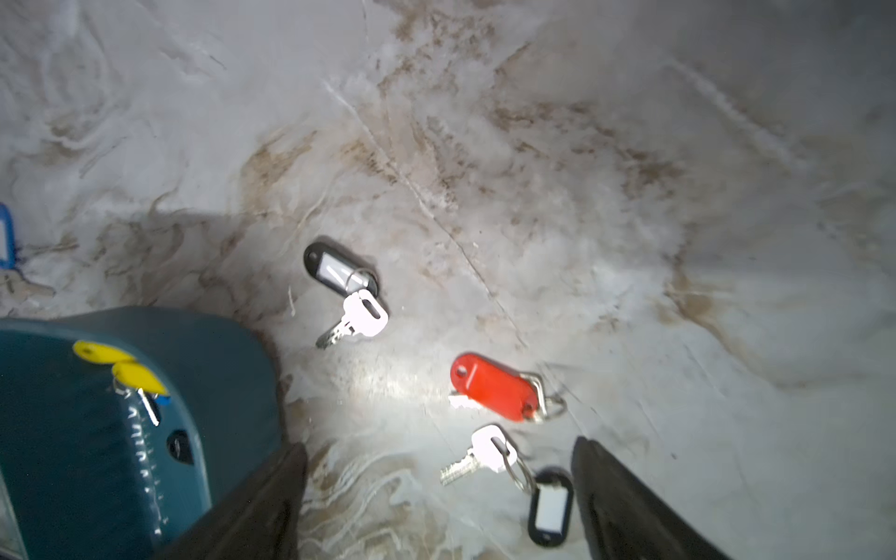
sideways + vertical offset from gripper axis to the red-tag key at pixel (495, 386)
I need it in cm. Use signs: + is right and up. (2.8, -3.7)
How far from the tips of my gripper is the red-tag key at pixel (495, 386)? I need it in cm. 8.0
